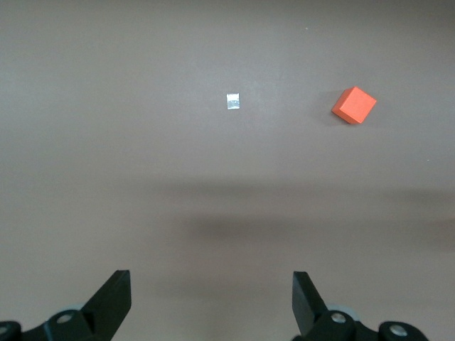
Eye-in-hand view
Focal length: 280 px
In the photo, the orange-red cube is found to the right of the gripper.
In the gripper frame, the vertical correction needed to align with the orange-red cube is 0.157m up.
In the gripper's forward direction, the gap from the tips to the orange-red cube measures 0.347m.
